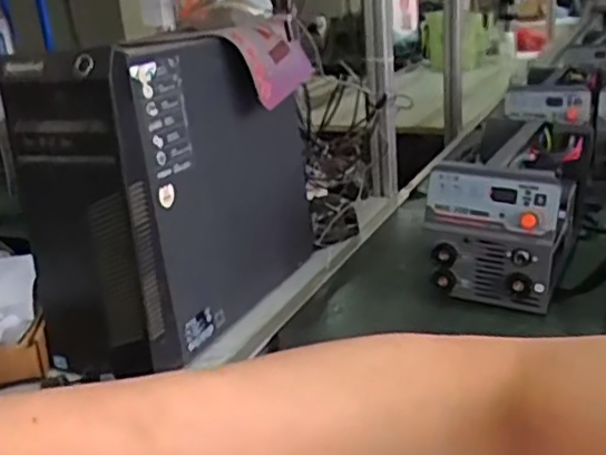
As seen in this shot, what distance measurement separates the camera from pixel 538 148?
1.055m

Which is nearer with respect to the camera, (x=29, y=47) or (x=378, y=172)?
(x=29, y=47)

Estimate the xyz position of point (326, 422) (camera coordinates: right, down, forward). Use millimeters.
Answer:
(9, 69, 252)

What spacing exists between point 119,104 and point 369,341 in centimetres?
50.8

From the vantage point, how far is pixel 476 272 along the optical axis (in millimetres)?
897

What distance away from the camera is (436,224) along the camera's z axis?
904mm

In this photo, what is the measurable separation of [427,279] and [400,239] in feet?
1.065

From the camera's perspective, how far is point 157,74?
757 mm

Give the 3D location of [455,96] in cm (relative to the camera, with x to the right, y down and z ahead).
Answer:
(38.5, -33.2, 179.3)

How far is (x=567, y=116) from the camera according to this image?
1424 mm

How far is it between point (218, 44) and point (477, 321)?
0.483 metres

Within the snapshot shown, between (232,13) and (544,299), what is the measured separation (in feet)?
1.894

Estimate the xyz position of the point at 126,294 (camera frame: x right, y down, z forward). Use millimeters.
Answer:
(-194, 74, 771)

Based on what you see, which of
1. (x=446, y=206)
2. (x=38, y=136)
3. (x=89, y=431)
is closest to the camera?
(x=89, y=431)

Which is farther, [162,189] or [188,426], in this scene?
[162,189]

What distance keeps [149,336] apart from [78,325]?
101mm

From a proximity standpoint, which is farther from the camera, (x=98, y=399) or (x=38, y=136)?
(x=38, y=136)

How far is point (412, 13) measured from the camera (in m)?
1.386

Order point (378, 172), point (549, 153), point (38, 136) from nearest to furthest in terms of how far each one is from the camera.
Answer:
1. point (38, 136)
2. point (549, 153)
3. point (378, 172)

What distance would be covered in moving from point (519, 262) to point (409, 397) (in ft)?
2.090

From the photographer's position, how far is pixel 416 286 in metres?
0.933

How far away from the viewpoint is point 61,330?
839mm

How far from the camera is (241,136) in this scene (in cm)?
94.0
